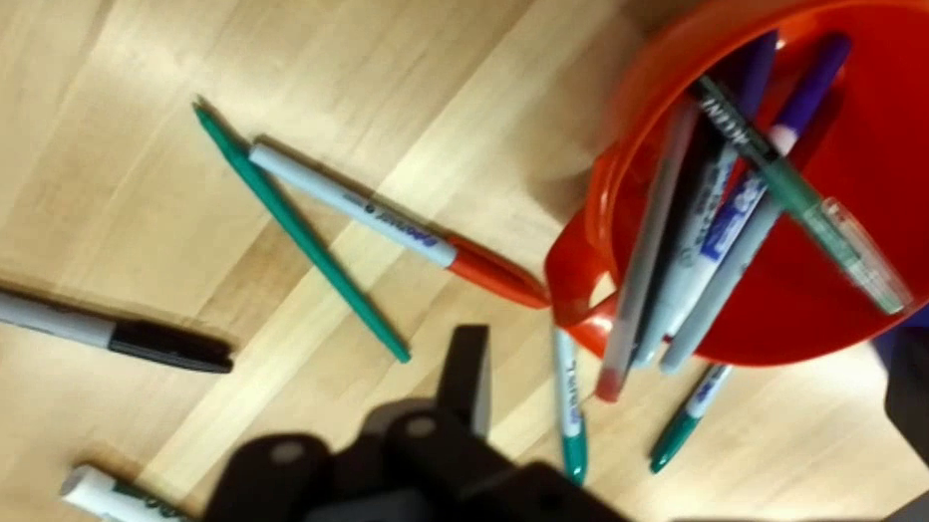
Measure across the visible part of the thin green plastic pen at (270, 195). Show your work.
Actual span: about 14.7 cm
Endpoints: (196, 102), (404, 362)
Span in the image = sqrt((404 - 196)^2 + (362 - 102)^2) = 333 px
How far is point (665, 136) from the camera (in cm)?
26.1
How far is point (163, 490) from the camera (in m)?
0.390
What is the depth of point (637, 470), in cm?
44.3
